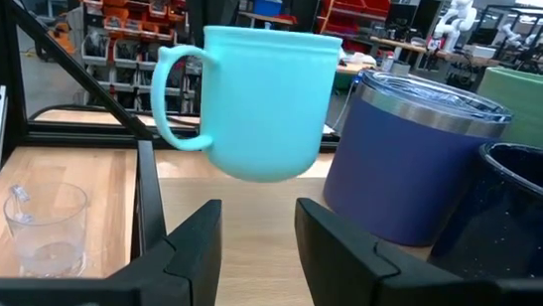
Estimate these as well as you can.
If the arm must stay on the far side of the green cup seen at (x=513, y=86) from the cyan handled mug seen at (x=270, y=67), which side of the green cup seen at (x=513, y=86) should it be on, right or left?
a) right
b) left
a
Trading the positions of the cyan handled mug seen at (x=270, y=67) and the green cup seen at (x=513, y=86), which of them, the green cup seen at (x=513, y=86) or the cyan handled mug seen at (x=270, y=67), moves to the right?
a) the green cup
b) the cyan handled mug
b
